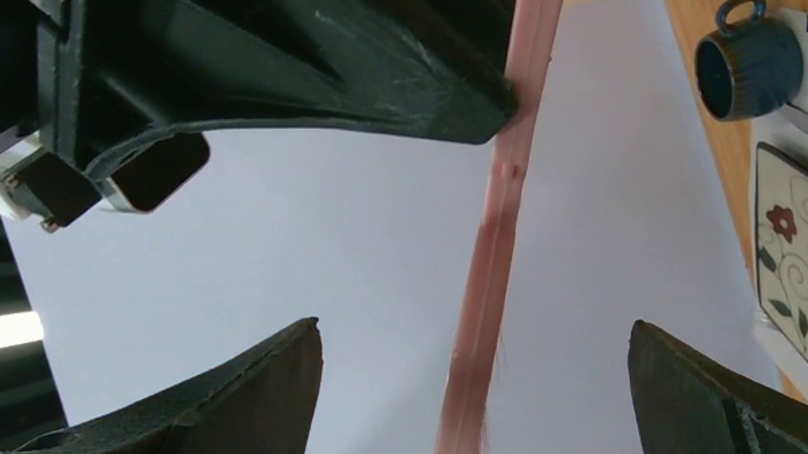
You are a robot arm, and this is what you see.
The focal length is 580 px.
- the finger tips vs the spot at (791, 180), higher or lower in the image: Lower.
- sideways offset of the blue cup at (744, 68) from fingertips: Right 21.6 cm.
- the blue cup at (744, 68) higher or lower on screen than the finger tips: Higher.
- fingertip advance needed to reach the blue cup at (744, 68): 34.4 cm.
